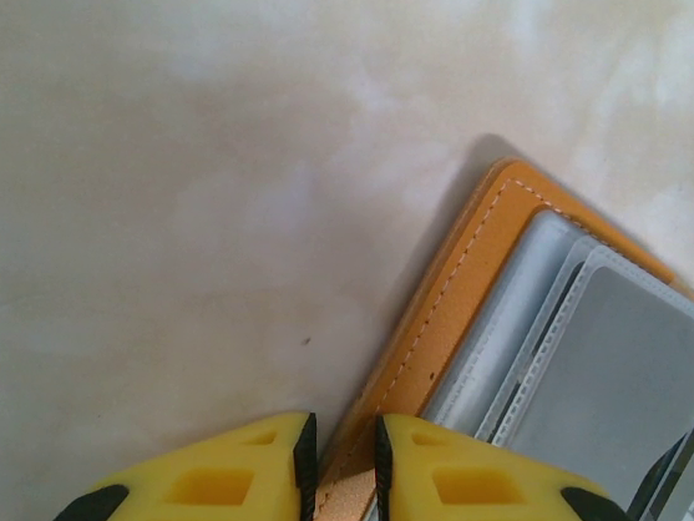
| Euclidean the table located at x=140, y=203–the point at x=294, y=484 | 4.8 cm |
| viewer distance to the table located at x=140, y=203 | 7.1 cm |
| the point at x=183, y=8 distance from the point at x=82, y=364 | 5.4 cm |
| the point at x=246, y=271 camera distance | 7.9 cm |
